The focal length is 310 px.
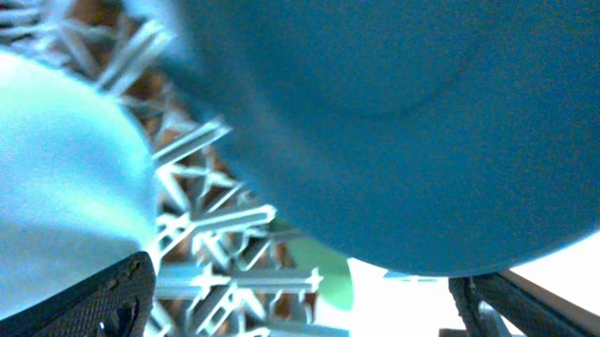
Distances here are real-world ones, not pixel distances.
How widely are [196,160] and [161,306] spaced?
10.2 cm

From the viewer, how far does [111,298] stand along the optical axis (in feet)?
0.246

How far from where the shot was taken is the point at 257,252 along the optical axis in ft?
0.843

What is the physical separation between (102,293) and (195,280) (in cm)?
7.3

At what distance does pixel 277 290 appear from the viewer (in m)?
0.204

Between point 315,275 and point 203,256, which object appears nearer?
point 315,275

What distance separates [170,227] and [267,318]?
0.365 ft

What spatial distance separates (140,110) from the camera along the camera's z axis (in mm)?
203

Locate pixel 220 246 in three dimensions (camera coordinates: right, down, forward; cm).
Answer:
(-5.8, 6.1, 23.3)

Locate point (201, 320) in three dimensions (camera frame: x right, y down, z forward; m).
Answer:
(-0.065, 0.103, 0.204)

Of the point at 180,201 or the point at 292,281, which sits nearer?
the point at 292,281

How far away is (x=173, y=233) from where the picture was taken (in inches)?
8.09

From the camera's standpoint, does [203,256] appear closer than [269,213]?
No

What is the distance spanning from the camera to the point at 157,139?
207 mm

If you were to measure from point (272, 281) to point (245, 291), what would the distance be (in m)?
0.043

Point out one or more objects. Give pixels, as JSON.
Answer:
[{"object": "blue dish", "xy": [403, 122]}]

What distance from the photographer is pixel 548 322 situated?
0.198 feet

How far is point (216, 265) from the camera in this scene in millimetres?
229
